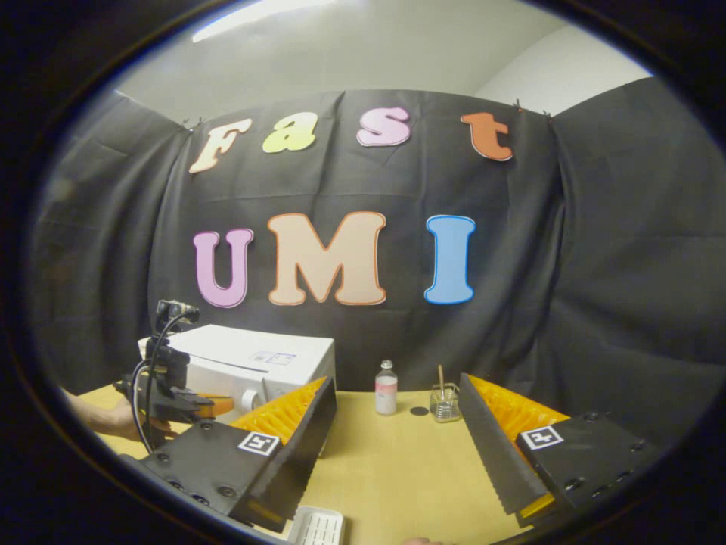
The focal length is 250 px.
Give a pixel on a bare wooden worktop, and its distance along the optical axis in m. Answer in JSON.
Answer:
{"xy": [392, 462], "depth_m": 0.374}

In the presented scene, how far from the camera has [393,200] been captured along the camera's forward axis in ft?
2.392

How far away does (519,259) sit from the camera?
67.5cm

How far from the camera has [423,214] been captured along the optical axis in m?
0.723

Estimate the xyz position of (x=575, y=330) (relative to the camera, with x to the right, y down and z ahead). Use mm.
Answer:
(685, 214, 537)

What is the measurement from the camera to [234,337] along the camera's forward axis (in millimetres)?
585

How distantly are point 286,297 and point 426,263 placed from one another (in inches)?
17.95

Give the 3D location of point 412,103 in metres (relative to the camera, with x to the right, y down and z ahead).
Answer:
(0.168, -0.779, 0.735)

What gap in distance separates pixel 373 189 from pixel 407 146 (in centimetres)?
23.1

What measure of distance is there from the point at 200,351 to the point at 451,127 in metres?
1.106

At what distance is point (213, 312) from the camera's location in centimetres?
73.9

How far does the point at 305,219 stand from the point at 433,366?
0.687m

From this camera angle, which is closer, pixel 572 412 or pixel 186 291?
pixel 572 412

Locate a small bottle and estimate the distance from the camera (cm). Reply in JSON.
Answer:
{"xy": [386, 387], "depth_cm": 58.7}

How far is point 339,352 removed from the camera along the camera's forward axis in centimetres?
73.9

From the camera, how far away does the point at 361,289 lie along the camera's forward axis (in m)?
0.735

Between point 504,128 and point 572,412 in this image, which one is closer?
point 572,412

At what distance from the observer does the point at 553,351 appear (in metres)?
0.620
